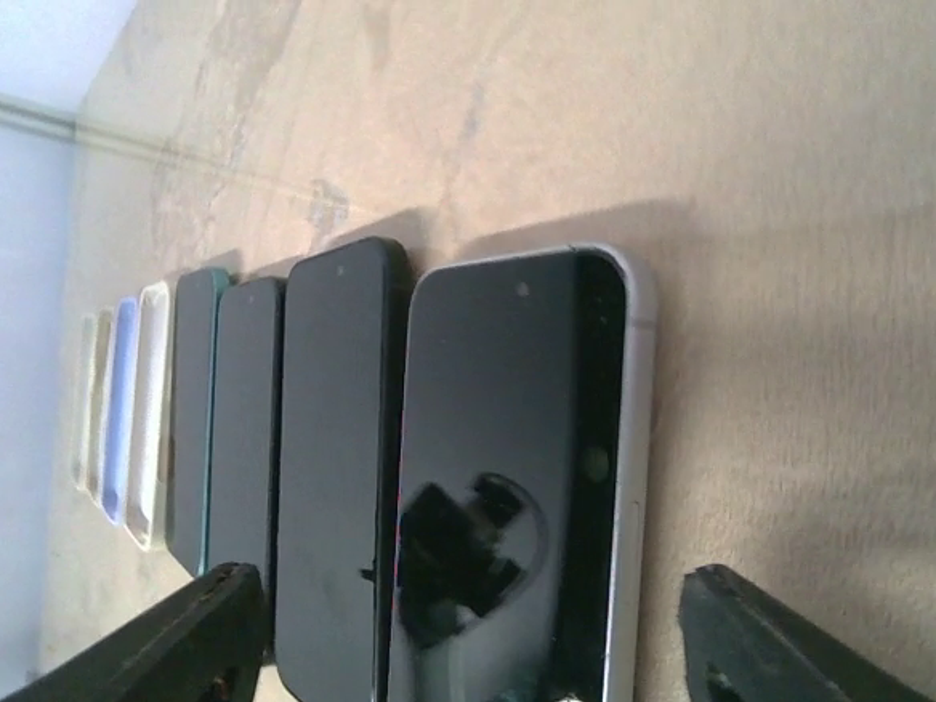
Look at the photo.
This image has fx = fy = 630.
the phone case seen at column 124, row 329 along-axis distance ahead of gripper (cm): 34.5
required lateral move for the phone case seen at column 124, row 329: left
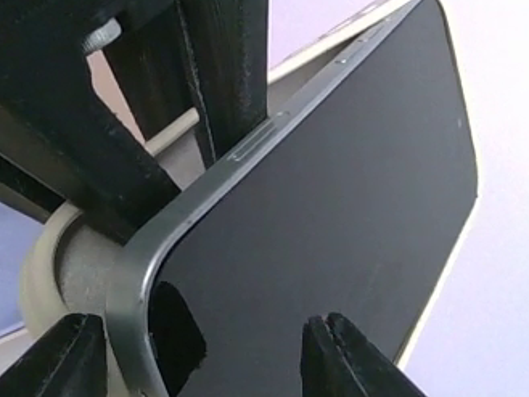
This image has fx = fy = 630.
the phone seen at column 336, row 212 along-axis distance ahead of gripper (cm): 3.2
required lateral move for the phone seen at column 336, row 212: right
